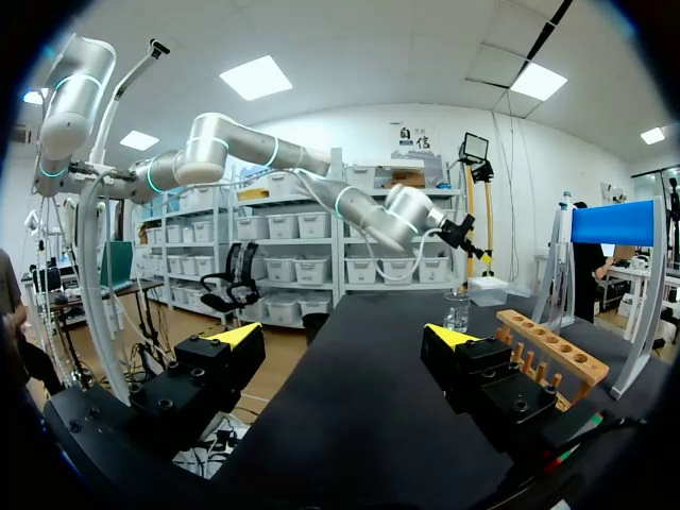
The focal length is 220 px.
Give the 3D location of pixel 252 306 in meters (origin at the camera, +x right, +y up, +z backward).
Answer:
(-0.988, -0.623, -2.205)

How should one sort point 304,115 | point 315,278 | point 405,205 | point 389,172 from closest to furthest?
point 405,205, point 315,278, point 389,172, point 304,115

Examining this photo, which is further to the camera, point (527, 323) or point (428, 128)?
point (428, 128)

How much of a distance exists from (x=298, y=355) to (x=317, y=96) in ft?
8.984

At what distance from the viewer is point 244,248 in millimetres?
1935

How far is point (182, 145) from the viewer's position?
9.196 ft

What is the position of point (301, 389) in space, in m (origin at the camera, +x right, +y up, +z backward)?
(-0.062, -0.203, -0.273)

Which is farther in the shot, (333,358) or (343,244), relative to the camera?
(343,244)

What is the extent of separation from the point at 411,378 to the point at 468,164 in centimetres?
188.4

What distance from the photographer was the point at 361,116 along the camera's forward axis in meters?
2.402

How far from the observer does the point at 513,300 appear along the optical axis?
0.561 m

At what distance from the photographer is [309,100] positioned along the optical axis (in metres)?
2.272

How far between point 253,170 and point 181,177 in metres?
2.526

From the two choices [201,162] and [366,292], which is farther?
[366,292]

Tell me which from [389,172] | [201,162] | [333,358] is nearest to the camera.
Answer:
[333,358]

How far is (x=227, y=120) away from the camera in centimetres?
46.0

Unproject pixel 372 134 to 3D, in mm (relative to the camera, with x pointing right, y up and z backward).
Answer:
(327, 1340, -2389)

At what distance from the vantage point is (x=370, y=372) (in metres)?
0.319

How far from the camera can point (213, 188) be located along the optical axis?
86.92 inches

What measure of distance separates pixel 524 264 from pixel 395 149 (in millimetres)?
2116

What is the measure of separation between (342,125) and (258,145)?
7.394ft

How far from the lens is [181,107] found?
1841mm

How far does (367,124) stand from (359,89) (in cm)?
45.7
